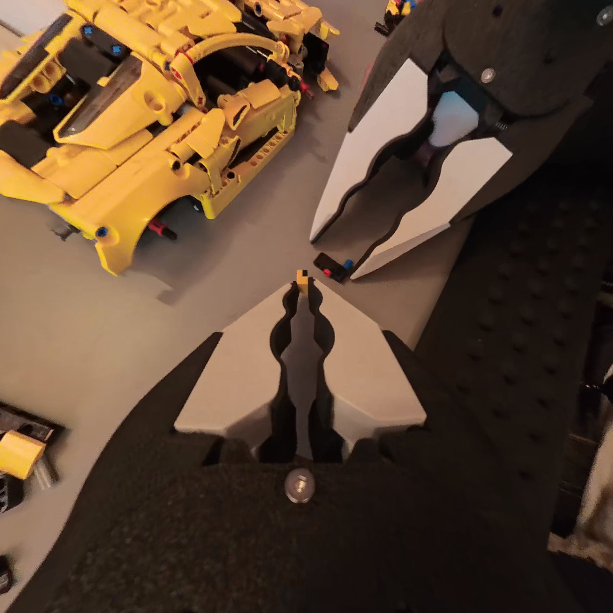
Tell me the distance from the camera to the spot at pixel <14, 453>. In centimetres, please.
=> 11.5 cm
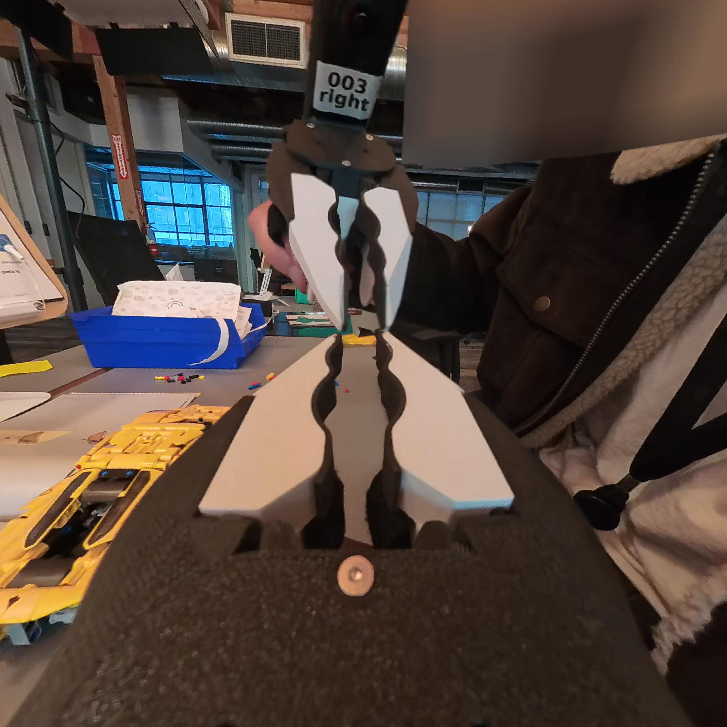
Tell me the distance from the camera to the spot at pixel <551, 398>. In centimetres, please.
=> 28.5 cm
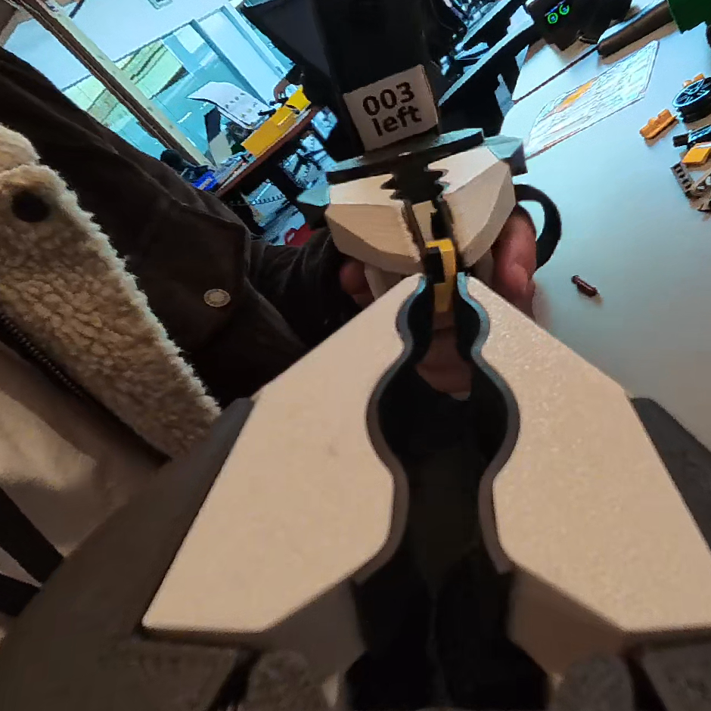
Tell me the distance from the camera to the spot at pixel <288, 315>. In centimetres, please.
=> 43.9 cm
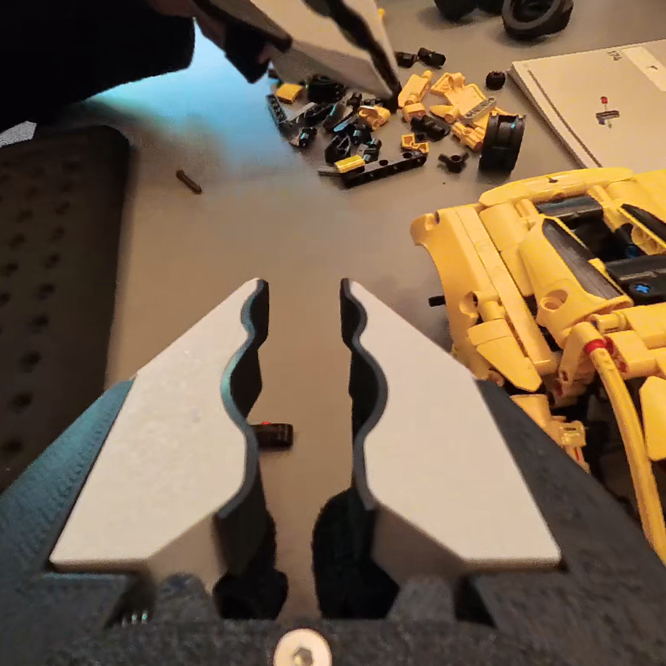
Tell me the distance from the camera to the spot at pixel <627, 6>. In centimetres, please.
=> 39.8 cm
